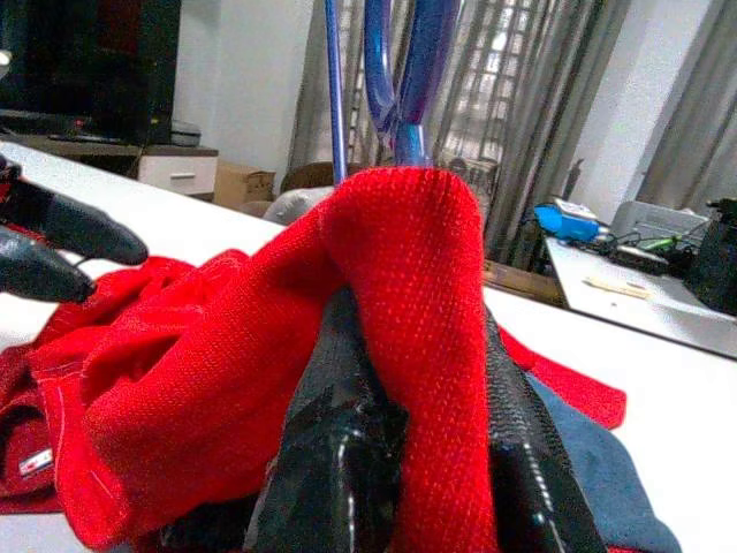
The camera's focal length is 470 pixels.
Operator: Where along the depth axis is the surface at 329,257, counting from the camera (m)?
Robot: 0.080 meters
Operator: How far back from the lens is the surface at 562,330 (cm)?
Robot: 68.8 centimeters
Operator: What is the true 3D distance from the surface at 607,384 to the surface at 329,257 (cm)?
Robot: 55.8 centimeters
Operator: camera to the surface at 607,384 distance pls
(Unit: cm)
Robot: 54.0 centimeters
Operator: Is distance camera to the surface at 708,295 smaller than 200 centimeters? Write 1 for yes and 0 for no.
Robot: 1
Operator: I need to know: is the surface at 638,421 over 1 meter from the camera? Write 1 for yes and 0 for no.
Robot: 0
